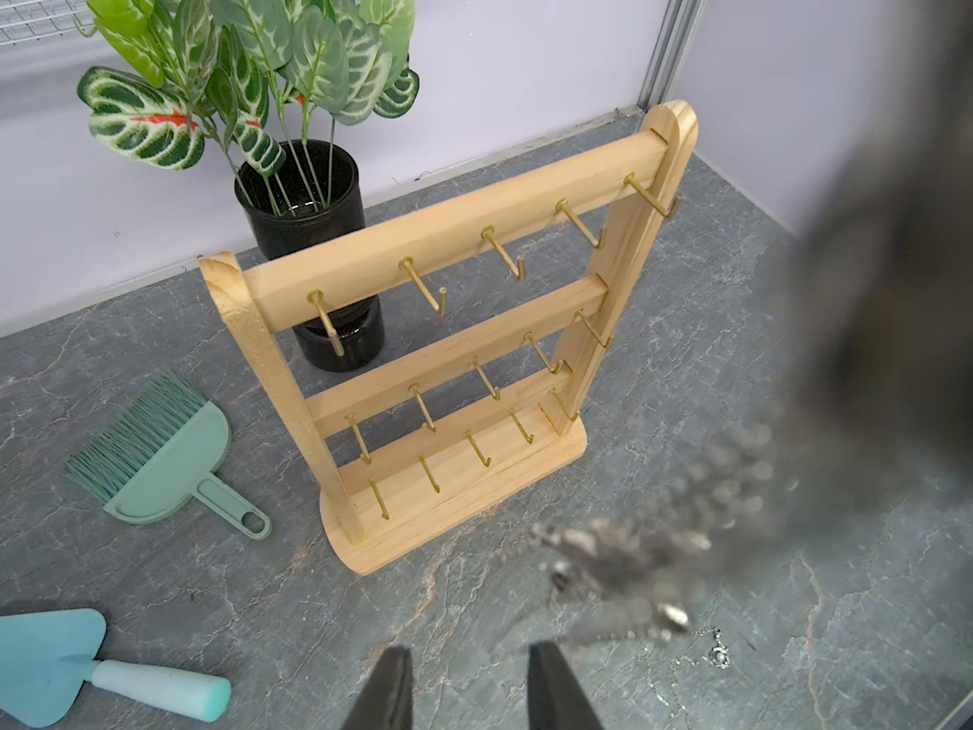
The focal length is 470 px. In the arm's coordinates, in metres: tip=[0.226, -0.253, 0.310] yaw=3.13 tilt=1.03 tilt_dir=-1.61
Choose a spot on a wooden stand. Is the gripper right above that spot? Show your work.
Wooden stand: pixel (438, 237)
Going straight down, the gripper lands at: (444, 707)
Gap right in the picture: about -0.008 m
Gap up in the picture: about 0.155 m
Picture right, in the arm's axes = (cos(yaw), sin(yaw)) = (cos(3.13), sin(3.13)) = (-1.000, 0.012)
Picture up, in the arm's axes = (-sin(yaw), cos(yaw)) = (-0.012, -1.000)
Move = gap right * picture right + gap up * picture up = -0.008 * (-1.000, 0.012) + 0.155 * (-0.012, -1.000) = (0.006, -0.155) m
Target = tip + move = (0.226, -0.253) + (0.006, -0.155) = (0.232, -0.408) m
Distance to move = sqrt(0.006^2 + (-0.155)^2) = 0.155 m
Lined up (within 0.02 m)? 0.155 >= 0.02, so no
